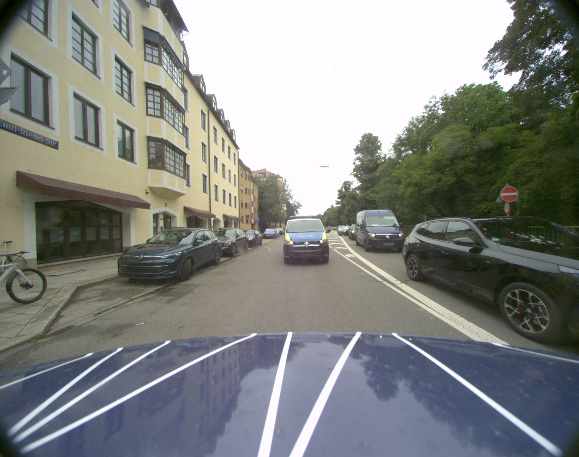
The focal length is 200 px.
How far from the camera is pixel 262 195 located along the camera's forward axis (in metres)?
61.8

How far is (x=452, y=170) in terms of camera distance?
16729mm

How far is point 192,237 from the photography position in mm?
7420

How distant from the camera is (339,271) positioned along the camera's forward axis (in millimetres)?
7241

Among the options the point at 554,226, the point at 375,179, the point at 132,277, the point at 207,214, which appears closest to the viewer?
the point at 132,277

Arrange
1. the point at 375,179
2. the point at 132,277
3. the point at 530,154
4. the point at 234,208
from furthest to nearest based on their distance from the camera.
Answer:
the point at 375,179 → the point at 234,208 → the point at 530,154 → the point at 132,277

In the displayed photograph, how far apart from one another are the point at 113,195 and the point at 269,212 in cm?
4433

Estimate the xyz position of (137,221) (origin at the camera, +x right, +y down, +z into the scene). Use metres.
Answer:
(-8.50, -0.53, 11.30)

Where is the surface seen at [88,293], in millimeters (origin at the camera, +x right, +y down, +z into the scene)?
(-5572, 1720, 5614)

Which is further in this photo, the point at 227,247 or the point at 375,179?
the point at 375,179

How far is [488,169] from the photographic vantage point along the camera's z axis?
1523 centimetres

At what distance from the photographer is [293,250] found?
8.00 metres

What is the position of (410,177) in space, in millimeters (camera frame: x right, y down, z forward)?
(10550, -4713, 17872)

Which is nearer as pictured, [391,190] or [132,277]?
[132,277]

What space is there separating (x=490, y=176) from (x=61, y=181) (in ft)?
84.9

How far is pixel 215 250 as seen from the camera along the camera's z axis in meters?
8.68

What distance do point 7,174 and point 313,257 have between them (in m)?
9.92

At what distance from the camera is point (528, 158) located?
8481 mm

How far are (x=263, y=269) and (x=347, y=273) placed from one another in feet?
11.0

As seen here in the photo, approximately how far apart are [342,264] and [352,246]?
23.4 ft

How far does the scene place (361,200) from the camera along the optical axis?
45.1 m

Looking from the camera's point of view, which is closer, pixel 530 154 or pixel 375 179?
pixel 530 154

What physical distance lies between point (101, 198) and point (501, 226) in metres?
24.0
